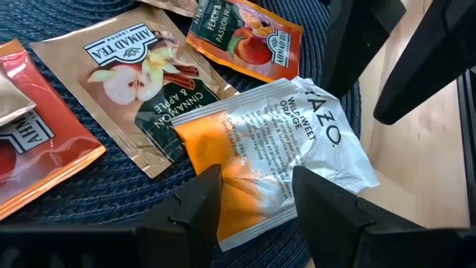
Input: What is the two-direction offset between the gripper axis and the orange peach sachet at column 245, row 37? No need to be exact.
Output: Left 1 cm, then up 6 cm
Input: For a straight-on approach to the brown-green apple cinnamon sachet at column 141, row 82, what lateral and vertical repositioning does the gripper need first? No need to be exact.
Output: Left 6 cm, then up 4 cm
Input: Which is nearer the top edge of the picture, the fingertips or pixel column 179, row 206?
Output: The fingertips
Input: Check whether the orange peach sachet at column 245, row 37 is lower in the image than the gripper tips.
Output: No
